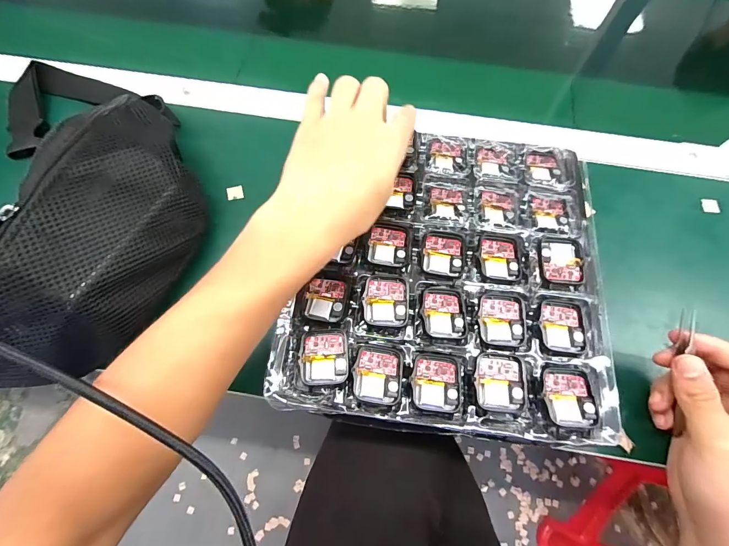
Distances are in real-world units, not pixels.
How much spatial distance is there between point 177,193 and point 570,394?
1.172 ft

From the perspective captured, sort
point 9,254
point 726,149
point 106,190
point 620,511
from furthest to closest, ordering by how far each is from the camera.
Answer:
point 620,511
point 726,149
point 106,190
point 9,254

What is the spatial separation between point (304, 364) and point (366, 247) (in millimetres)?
110

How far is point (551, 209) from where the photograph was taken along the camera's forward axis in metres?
0.342

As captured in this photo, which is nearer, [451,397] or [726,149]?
[451,397]

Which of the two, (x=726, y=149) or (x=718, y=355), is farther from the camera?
(x=726, y=149)

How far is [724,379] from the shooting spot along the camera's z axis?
0.263 meters

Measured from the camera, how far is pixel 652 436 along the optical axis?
295 mm

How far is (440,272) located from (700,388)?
0.194 m

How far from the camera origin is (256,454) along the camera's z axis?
0.898 metres

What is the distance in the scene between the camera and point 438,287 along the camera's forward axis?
0.297 meters

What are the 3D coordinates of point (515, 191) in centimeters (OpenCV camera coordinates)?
(14.6, -7.9, 34.2)

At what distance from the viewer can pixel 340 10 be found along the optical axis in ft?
3.751

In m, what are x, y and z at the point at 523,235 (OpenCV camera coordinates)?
(0.143, -0.033, 0.319)

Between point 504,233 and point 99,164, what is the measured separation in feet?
1.112

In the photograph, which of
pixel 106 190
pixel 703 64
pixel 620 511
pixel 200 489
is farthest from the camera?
pixel 703 64

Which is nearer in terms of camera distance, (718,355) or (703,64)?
(718,355)

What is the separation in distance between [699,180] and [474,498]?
1.446 feet

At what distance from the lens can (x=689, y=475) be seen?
0.244 m

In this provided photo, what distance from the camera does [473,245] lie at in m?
0.313

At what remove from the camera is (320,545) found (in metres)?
0.358

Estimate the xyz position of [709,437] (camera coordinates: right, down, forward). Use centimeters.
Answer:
(22.8, 10.9, 23.4)

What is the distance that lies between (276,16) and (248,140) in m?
0.901
